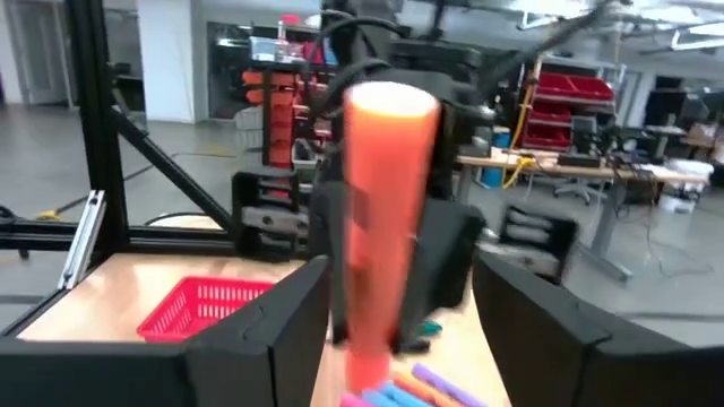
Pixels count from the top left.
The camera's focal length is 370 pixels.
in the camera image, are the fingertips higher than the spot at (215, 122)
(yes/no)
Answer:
No
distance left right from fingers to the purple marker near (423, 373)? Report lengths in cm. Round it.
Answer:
Right by 5 centimeters
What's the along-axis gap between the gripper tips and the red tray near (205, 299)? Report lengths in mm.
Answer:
286 millimeters
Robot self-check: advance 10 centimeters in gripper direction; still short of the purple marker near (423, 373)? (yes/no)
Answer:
Yes
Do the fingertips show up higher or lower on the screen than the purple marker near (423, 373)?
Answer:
Higher
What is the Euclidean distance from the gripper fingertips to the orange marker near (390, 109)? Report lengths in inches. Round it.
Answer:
2 inches
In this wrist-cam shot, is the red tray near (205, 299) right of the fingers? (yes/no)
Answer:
No
